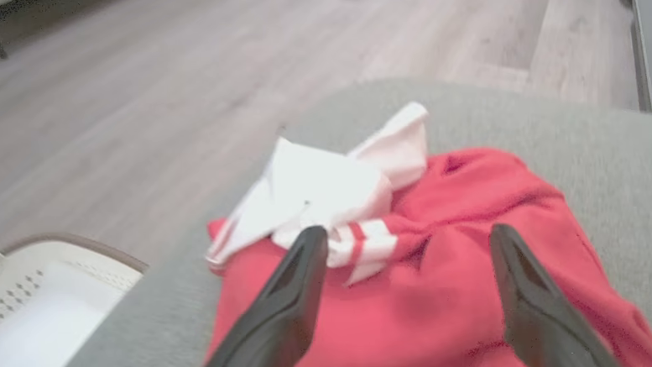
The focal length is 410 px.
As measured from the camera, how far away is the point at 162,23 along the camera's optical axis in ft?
4.86

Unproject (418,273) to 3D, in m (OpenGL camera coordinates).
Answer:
(0.029, -0.029, -0.126)

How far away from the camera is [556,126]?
270mm

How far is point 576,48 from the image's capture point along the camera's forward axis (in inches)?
42.94

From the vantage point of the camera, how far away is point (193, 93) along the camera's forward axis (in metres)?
1.12

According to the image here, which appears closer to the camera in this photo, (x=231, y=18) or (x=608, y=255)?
(x=608, y=255)

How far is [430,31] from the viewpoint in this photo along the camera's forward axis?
4.141 feet

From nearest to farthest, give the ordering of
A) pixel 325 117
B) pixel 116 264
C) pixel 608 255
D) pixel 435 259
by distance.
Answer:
pixel 435 259
pixel 608 255
pixel 325 117
pixel 116 264

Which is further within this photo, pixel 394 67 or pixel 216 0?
pixel 216 0

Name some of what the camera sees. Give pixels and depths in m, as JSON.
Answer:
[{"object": "garment", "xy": [415, 338], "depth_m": 0.107}]

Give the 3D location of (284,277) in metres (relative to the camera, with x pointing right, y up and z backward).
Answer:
(-0.008, -0.020, -0.088)

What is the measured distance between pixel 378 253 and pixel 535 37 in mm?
1285

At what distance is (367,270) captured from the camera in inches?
5.35

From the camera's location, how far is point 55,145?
1023 millimetres

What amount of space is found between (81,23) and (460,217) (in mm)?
1722

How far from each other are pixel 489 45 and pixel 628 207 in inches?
42.49

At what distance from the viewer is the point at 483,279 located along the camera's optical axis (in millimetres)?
109

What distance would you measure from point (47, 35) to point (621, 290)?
1749 mm
